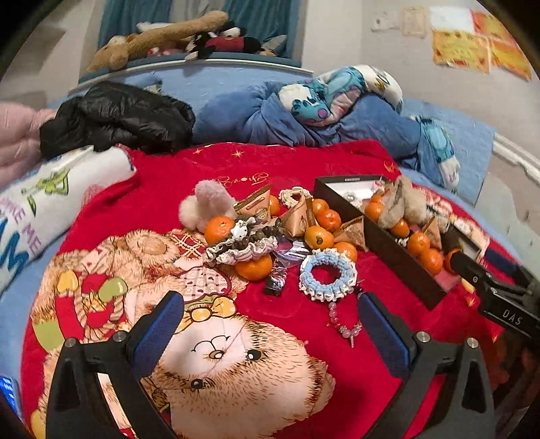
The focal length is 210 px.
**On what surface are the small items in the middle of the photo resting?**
They are resting on a red blanket decorated with cartoon animals.

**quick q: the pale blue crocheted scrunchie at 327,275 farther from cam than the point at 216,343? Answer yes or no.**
yes

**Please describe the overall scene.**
A red blanket with large cartoon animals is spread out in what appears to be a bedroom, and round orange fruits, hair accessories and small soft items are gathered on it. A dark open box on the right holds more of the orange fruits, while bedding and a dark puffy item lie farther back. Black gripper fingers are visible along the lower edge and at the right of the photo.

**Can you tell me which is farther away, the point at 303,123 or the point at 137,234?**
The point at 303,123, by depth.

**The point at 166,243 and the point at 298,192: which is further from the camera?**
The point at 298,192 is the more distant one.

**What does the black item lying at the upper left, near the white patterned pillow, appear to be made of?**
Shiny, puffy fabric

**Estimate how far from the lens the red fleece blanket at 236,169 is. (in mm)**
517mm.

